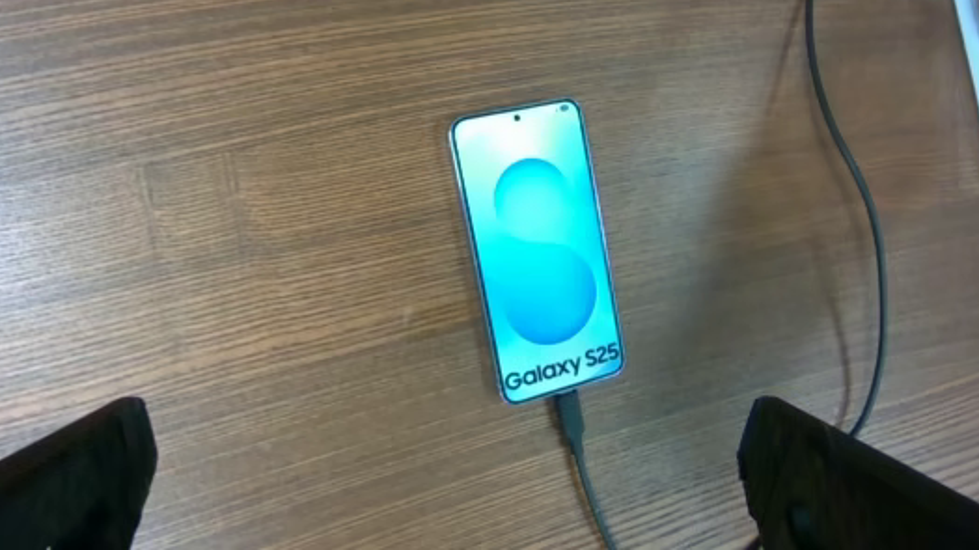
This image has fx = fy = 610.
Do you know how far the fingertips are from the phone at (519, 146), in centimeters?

Distance is 21.9 cm.

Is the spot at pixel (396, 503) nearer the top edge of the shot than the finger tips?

No.

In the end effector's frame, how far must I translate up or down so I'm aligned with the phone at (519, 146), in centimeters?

The gripper should go 2.9 cm down.

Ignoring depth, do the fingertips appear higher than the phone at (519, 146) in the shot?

No.

